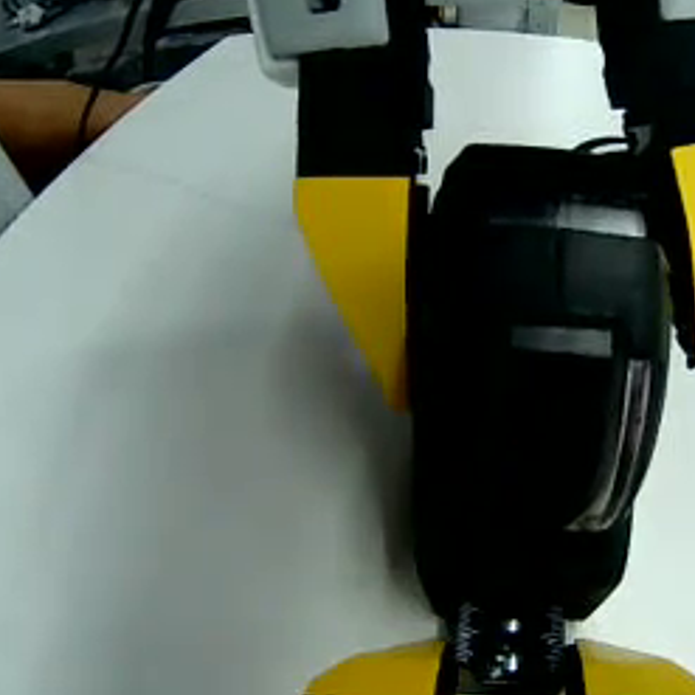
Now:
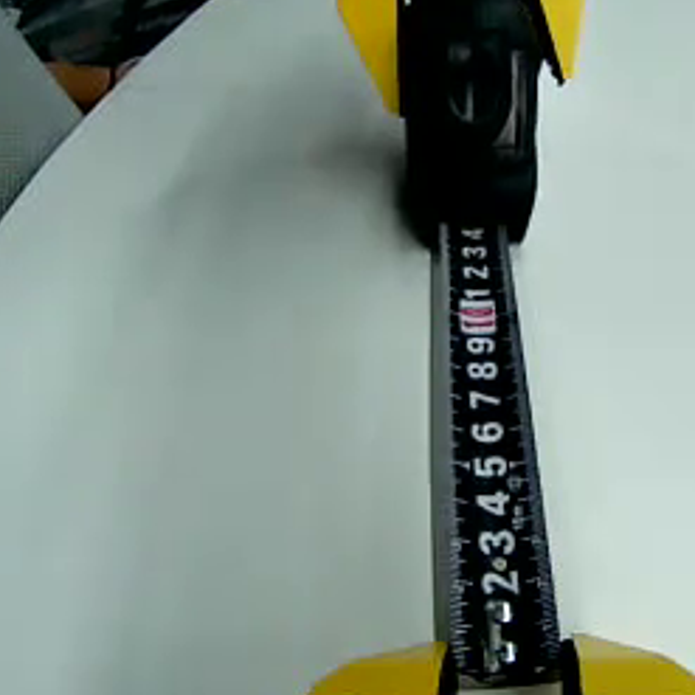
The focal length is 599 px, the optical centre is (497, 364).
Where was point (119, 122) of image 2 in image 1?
[64, 220]
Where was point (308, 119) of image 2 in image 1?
[291, 279]
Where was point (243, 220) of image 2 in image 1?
[178, 473]
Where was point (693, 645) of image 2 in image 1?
out of view
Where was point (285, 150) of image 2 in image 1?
[252, 337]
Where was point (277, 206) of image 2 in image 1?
[227, 457]
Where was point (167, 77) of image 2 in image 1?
[135, 156]
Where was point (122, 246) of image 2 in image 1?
[24, 466]
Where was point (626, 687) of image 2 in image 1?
on the gripper
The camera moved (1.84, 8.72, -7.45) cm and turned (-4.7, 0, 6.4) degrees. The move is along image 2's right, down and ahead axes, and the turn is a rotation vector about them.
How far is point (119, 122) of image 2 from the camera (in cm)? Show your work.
Match in image 1: (64, 220)
Lens distortion: too large to triangulate
Depth by eye ≈ 29.8 cm
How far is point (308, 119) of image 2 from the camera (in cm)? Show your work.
Match in image 1: (291, 279)
Lens distortion: too large to triangulate
Depth by eye ≈ 28.0 cm
